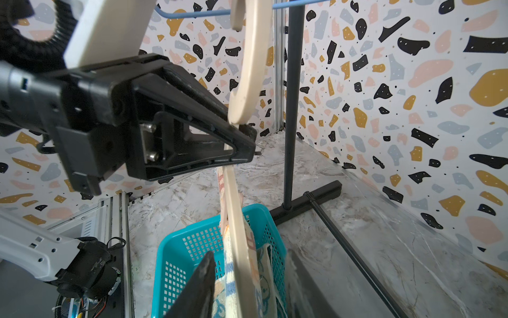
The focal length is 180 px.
What's the horizontal offset of the basket @ column 184, row 246 from the tool tip in this view (millimetres)?
Left 163 millimetres
The basket @ column 184, row 246 — depth (millimetres)?
431 millimetres
